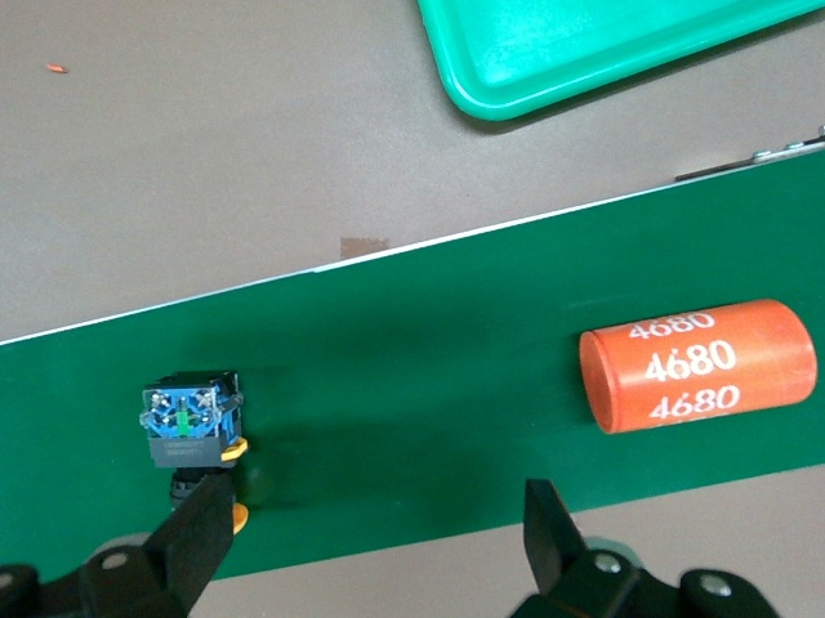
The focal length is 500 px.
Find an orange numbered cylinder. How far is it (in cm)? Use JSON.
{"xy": [731, 359], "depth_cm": 20.5}
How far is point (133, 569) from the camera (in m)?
0.103
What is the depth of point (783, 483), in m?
0.319
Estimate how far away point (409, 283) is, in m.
0.235
